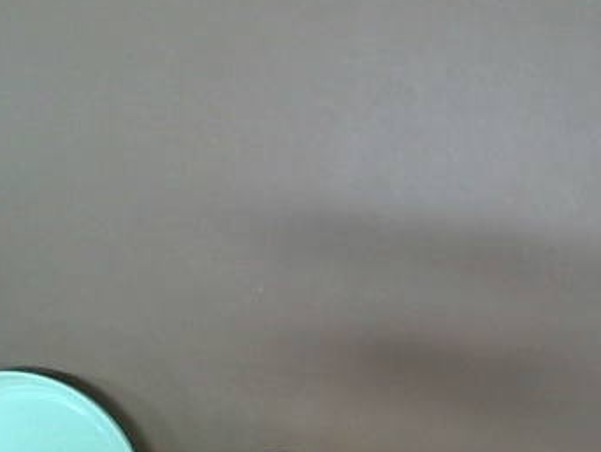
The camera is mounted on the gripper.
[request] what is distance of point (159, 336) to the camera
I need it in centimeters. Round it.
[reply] Approx. 52 centimeters.
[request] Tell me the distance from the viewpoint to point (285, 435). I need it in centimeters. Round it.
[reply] Approx. 50 centimeters.
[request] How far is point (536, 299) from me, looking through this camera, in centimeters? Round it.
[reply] Approx. 46 centimeters.
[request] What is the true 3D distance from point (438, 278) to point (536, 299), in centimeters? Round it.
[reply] Approx. 7 centimeters.
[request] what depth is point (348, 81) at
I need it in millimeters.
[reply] Approx. 478 millimeters.
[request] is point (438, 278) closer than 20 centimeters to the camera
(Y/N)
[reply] N.
